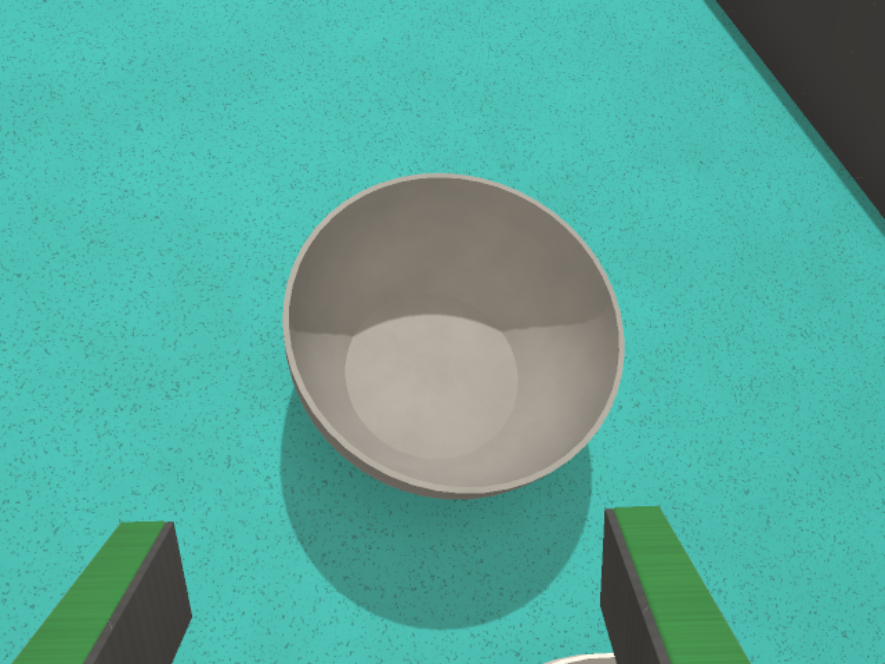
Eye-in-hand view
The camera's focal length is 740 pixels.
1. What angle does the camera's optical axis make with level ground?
65°
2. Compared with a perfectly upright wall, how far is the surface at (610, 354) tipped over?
3°
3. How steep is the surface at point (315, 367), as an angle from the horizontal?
59°
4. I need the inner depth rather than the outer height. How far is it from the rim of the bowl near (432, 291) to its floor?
0.079 m
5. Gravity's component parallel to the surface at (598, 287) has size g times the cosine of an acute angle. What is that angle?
3°
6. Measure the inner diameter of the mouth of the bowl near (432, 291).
0.168 m
